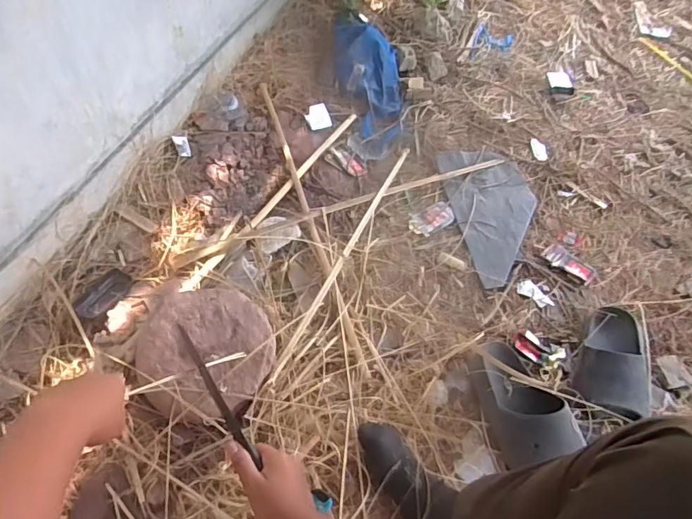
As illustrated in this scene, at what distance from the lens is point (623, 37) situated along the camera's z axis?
1.493m

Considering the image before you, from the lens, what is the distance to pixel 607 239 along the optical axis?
1.058 m

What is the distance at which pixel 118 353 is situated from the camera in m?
0.797

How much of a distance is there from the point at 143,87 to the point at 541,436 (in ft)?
3.047

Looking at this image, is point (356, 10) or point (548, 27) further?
point (548, 27)

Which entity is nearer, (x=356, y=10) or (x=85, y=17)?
(x=85, y=17)

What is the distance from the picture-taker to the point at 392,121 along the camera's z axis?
1.228m

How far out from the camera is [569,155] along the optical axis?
1.192 meters

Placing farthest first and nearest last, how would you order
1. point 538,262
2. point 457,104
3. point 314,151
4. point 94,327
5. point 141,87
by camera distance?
point 457,104
point 314,151
point 538,262
point 141,87
point 94,327

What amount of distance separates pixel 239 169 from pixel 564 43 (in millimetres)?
1062

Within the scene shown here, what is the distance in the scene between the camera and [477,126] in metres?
1.251

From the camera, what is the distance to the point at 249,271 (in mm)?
922

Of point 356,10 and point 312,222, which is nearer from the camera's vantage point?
point 312,222

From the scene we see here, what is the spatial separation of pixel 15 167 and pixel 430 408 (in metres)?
0.753

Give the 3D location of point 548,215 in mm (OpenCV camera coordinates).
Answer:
(456, -99, 1099)

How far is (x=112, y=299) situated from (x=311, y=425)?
42.4cm

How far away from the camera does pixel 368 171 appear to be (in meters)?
1.140

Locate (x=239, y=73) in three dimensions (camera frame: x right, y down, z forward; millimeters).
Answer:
(-264, -462, 1207)

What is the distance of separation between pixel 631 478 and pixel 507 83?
118.3cm

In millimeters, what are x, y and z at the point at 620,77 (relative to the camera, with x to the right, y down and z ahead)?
(773, -512, 1392)

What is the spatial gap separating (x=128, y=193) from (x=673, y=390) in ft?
3.525

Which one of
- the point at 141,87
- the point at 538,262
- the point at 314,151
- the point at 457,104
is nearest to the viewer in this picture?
the point at 141,87

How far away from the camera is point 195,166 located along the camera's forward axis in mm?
1043
